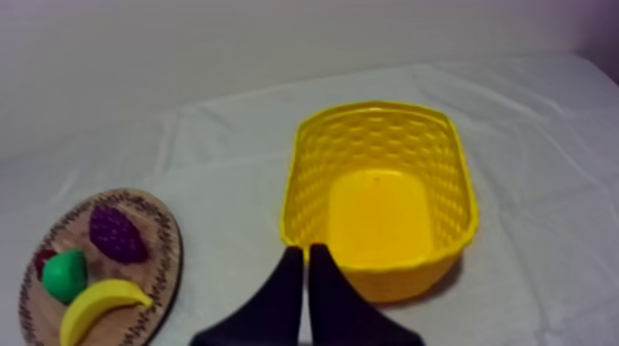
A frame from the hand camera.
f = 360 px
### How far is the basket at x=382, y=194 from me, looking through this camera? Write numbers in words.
Four hundred fifty-three millimetres.

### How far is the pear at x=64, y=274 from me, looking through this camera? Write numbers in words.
Three hundred sixty-six millimetres.

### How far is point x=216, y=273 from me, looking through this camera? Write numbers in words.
Four hundred five millimetres.

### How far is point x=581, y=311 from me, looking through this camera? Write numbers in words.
Three hundred two millimetres.

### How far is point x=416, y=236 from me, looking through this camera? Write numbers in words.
Four hundred six millimetres.

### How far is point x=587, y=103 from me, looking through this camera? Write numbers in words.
Five hundred thirty-seven millimetres.

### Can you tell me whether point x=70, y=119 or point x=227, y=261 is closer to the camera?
Point x=227, y=261.

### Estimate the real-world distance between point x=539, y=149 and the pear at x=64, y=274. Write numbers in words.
Six hundred ninety-eight millimetres.

